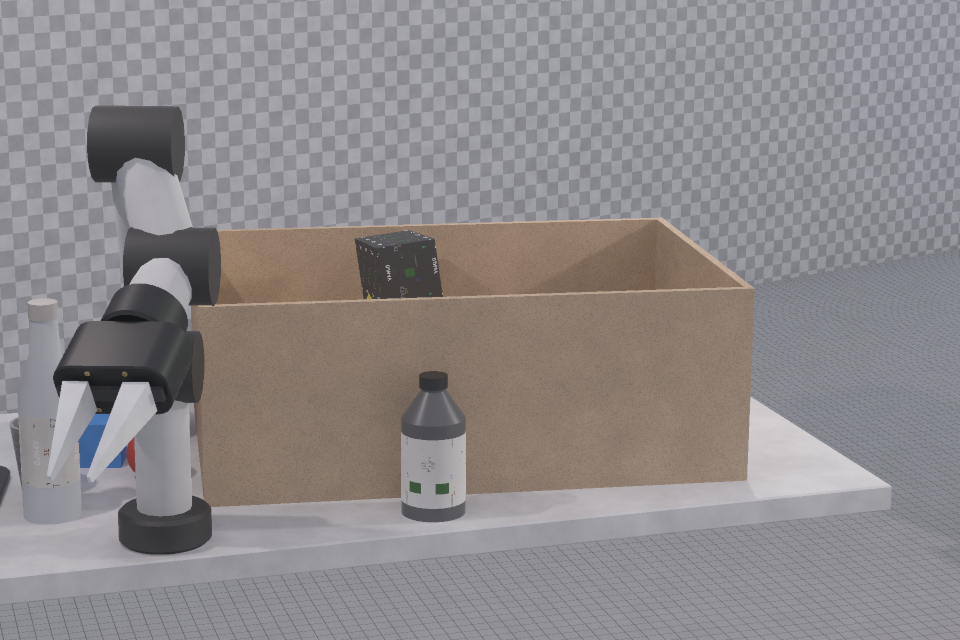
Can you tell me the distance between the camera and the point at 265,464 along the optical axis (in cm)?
213.8

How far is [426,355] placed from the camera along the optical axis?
213.8 centimetres

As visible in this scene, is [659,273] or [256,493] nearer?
[256,493]

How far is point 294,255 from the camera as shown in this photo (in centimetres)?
248.7

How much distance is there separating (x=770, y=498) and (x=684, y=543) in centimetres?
207.7

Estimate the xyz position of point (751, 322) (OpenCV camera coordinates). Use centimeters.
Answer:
(29.7, 0.3, 219.0)

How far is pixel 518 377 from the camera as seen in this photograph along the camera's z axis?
216.1cm

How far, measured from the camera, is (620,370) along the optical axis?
2178mm

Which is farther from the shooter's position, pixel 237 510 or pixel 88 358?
pixel 237 510

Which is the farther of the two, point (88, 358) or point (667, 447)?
point (667, 447)

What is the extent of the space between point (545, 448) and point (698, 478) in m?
0.18

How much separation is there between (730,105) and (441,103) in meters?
1.12

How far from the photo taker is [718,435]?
87.24 inches

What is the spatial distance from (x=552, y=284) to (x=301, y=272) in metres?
0.32

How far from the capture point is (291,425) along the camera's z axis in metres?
2.13

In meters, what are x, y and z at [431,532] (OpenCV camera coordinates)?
(-0.050, 0.219, 2.069)

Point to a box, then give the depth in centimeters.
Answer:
[398, 266], 225.2 centimeters

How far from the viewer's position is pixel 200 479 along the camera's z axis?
2.23 metres
